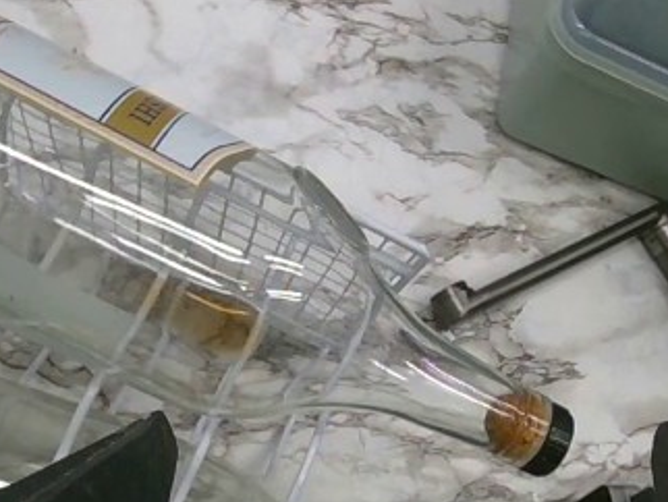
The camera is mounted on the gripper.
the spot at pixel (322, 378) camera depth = 0.29 meters.
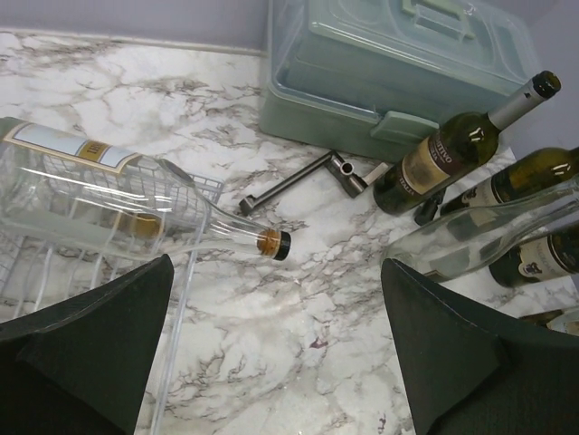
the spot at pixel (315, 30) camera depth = 0.40 meters.
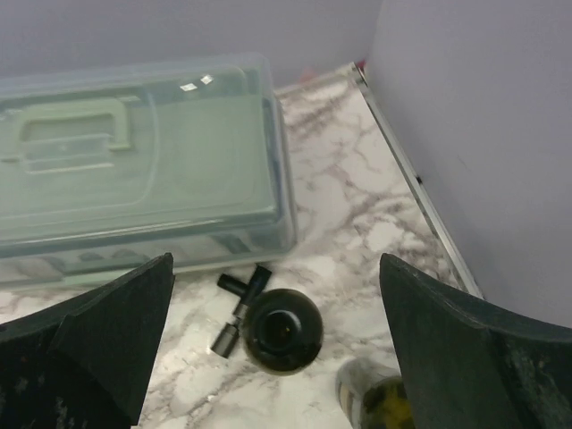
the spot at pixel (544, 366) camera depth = 0.05 meters.
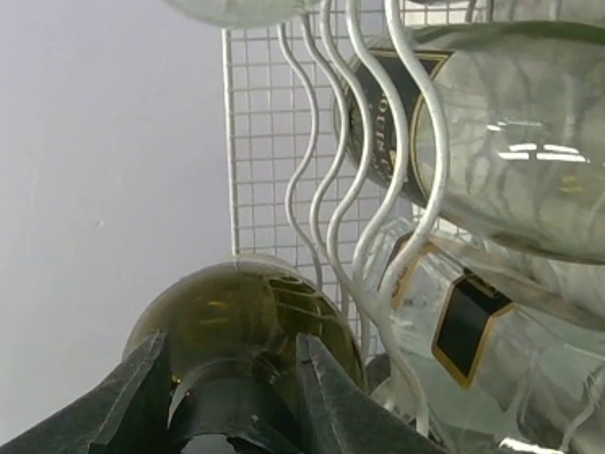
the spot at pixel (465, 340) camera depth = 0.25 meters.
